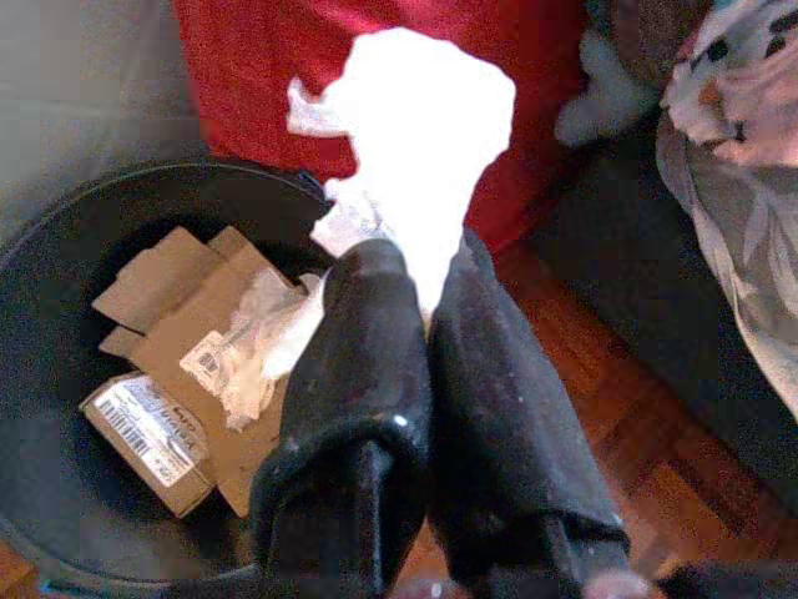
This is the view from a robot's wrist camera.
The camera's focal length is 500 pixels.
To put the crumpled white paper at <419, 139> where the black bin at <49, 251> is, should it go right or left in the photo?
left
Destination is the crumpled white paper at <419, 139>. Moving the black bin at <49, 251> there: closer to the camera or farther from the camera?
closer
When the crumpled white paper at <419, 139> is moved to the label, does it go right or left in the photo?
left
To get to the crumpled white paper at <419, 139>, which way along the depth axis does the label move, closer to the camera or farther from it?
closer
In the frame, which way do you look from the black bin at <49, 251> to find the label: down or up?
down
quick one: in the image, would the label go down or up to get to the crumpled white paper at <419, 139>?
up
